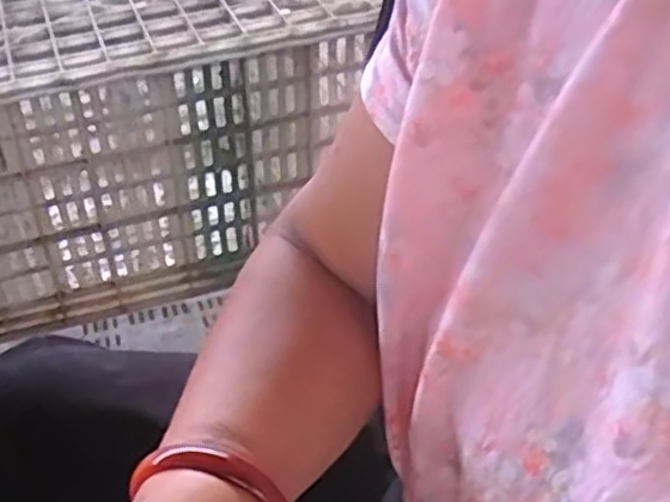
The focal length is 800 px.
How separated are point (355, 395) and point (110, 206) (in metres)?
0.46

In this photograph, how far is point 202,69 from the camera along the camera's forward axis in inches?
28.05

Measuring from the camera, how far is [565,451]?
28.2 cm

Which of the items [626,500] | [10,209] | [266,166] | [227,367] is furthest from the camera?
[266,166]

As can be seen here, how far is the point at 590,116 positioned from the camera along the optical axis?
0.24 meters

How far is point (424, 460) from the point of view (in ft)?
1.14

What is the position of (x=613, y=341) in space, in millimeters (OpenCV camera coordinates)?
(84, 28, 258)

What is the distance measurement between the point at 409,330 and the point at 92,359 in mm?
230

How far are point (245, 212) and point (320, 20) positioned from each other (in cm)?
20.1

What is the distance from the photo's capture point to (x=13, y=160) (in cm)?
69.4

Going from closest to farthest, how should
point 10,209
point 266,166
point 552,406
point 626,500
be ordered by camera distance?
point 626,500 → point 552,406 → point 10,209 → point 266,166

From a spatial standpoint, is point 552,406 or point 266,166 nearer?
point 552,406

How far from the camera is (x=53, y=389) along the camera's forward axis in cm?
46.7

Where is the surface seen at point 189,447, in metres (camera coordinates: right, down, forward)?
(-0.057, 0.077, 0.303)

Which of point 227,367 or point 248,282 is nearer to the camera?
point 227,367

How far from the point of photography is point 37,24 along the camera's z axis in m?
0.74

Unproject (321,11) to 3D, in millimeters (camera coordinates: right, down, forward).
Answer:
(-17, -218, 753)

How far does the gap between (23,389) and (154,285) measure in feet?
1.19

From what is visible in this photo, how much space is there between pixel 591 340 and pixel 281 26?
538mm

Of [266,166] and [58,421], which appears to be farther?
[266,166]

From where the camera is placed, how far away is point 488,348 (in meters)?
0.30

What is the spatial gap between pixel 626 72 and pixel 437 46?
0.07 metres

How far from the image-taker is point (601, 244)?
25.5 centimetres
